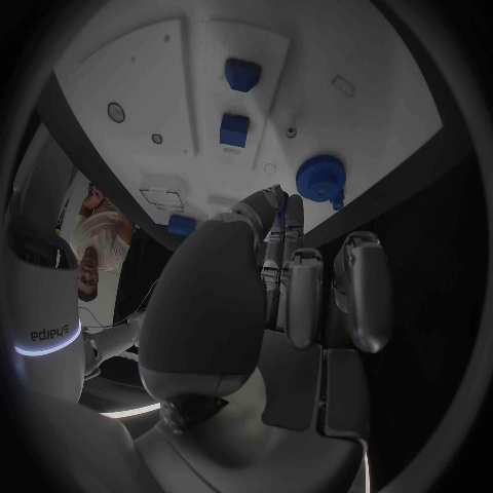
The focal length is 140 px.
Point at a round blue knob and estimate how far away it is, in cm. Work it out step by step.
Location: (320, 179)
Opposite edges: (319, 201), (322, 155)
Apparent span = √((322 - 319)² + (201 - 155)²) = 46 px
Real span ≈ 4.7 cm
Depth = focal length · real span / apparent span = 140 · 4.7 / 46 = 14.3 cm
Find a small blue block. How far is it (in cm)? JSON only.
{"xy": [233, 130], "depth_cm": 9.1}
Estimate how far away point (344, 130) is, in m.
0.09
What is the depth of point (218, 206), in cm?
21.7
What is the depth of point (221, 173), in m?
0.15
